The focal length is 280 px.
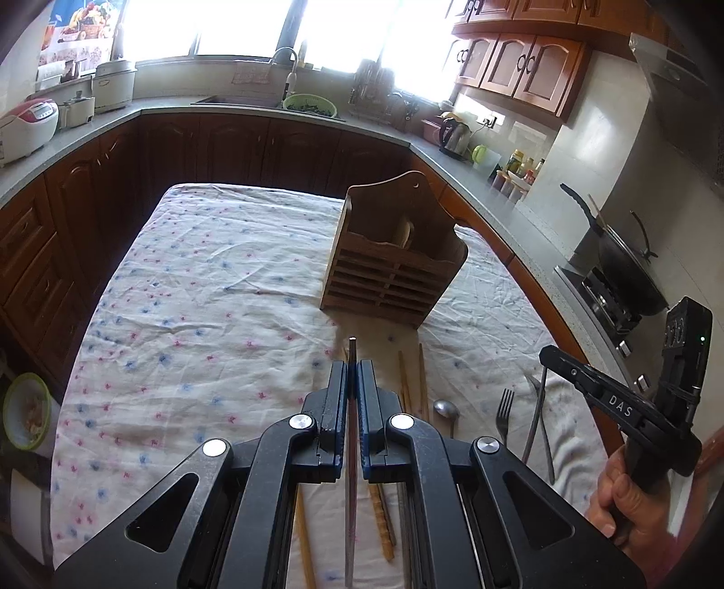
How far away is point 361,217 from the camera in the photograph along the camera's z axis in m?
0.329

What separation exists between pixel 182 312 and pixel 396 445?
0.300 metres

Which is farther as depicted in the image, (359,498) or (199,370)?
(199,370)

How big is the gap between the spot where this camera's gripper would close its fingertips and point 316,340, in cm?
19.1

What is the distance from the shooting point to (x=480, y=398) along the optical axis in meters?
0.321

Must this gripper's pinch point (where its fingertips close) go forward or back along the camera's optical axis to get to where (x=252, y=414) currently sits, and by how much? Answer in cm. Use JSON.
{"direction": "forward", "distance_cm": 10.4}

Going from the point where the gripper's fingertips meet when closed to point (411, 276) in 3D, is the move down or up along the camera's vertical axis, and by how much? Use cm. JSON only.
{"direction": "up", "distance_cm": 5.9}

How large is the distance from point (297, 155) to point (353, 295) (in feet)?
3.871

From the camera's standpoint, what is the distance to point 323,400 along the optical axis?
88 mm

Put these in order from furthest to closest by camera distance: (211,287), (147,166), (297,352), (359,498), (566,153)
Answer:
1. (147,166)
2. (566,153)
3. (211,287)
4. (297,352)
5. (359,498)

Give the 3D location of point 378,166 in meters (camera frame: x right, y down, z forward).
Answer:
(0.161, -0.688, 1.353)

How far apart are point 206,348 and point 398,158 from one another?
1388mm

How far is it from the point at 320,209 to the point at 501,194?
98.3 centimetres

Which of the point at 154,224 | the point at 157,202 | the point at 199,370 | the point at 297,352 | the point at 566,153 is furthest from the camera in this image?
the point at 157,202

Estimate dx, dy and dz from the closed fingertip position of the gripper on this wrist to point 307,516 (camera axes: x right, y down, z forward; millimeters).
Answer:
(-34, 150, 50)

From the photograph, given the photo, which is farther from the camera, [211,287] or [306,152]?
[306,152]

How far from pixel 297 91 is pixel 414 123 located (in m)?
0.788

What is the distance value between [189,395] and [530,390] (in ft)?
1.510

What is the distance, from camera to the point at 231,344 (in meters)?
0.281

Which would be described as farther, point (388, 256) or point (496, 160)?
point (496, 160)

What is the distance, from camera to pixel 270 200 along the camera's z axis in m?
0.520

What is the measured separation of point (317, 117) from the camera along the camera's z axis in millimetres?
1135

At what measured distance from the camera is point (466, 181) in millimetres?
978

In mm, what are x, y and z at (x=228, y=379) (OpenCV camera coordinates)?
(-119, 81, 251)

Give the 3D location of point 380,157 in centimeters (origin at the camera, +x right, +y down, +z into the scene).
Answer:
(16.5, -72.5, 131.7)

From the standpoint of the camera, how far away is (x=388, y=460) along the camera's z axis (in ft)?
0.213

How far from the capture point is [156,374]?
0.226 metres
